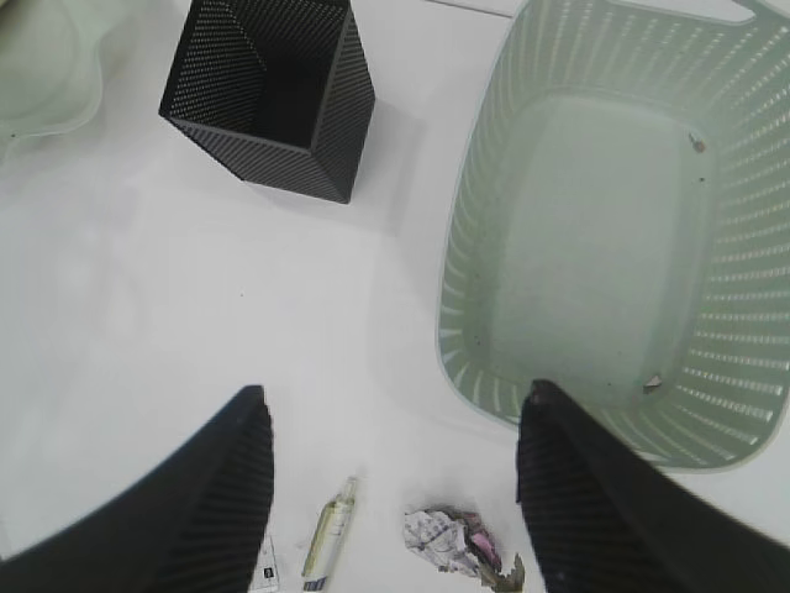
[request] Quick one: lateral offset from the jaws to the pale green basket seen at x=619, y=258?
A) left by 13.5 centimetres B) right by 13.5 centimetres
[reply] B)
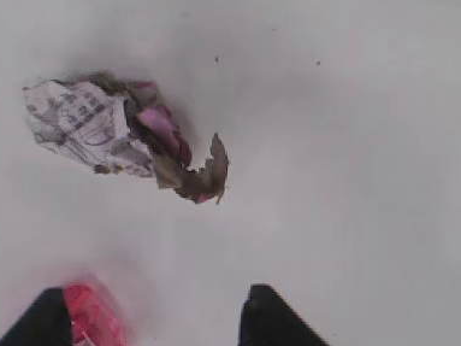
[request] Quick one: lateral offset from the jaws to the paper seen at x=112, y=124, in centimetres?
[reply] Left by 1.2 centimetres.
